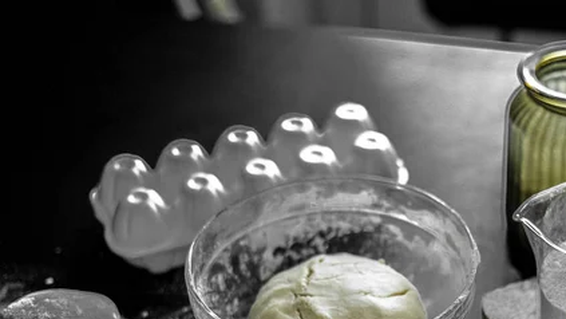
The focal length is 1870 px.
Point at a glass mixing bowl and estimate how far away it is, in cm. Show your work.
Position in the image: (332, 231)
Endpoints: (190, 295), (477, 263)
Span in the image = sqrt((477 - 190)^2 + (295 - 263)^2) = 289 px
Physical span ≈ 21.3 cm
Distance from the camera = focal length * physical span / span in the image = 1870 * 21.3 / 289 = 137.8 cm
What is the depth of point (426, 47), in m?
1.64
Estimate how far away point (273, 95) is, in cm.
158.4
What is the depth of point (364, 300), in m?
1.29
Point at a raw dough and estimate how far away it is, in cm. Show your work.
Position in the image: (336, 303)
Endpoints: (250, 310), (420, 298)
Span in the image = sqrt((420 - 250)^2 + (310 - 298)^2) = 170 px
Physical span ≈ 11.8 cm
Distance from the camera = focal length * physical span / span in the image = 1870 * 11.8 / 170 = 129.8 cm
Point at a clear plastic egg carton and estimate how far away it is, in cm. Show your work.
Position in the image: (226, 180)
Endpoints: (101, 220), (379, 132)
Span in the image = sqrt((379 - 101)^2 + (220 - 132)^2) = 292 px
Physical span ≈ 22.2 cm
Distance from the camera = focal length * physical span / span in the image = 1870 * 22.2 / 292 = 142.2 cm
